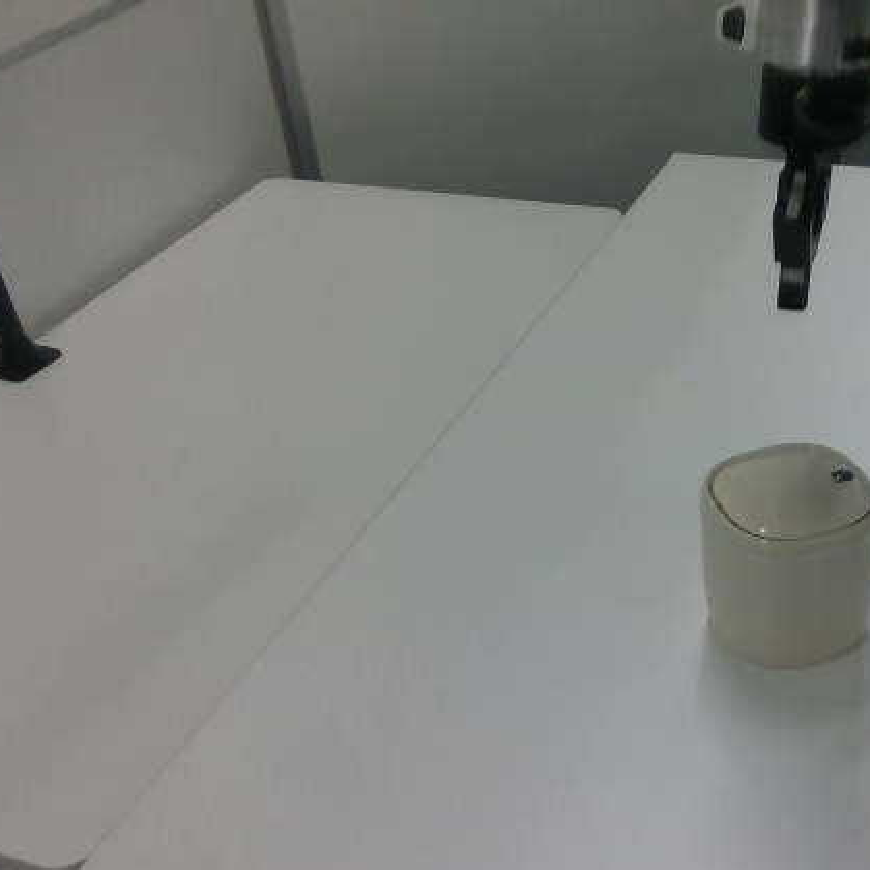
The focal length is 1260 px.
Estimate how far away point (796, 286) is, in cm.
95.8
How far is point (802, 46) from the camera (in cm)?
84.8
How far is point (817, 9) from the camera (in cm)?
83.3
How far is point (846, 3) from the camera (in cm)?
83.1
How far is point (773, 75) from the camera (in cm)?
88.4
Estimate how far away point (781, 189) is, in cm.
92.2
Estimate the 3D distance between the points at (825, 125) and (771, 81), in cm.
4.9
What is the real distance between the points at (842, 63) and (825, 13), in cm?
3.5
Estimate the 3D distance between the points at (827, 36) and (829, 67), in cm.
2.6
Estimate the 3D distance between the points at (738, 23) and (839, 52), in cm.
9.7
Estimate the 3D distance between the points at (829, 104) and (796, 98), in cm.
2.3
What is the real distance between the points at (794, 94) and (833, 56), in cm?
3.7
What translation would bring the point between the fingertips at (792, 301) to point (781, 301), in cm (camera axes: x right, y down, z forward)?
-0.9, 0.1, -0.6
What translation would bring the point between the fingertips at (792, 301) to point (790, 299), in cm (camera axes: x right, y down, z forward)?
-0.4, 0.1, -1.4
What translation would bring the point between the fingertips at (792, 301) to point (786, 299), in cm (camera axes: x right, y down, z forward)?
-0.7, 0.0, -1.3
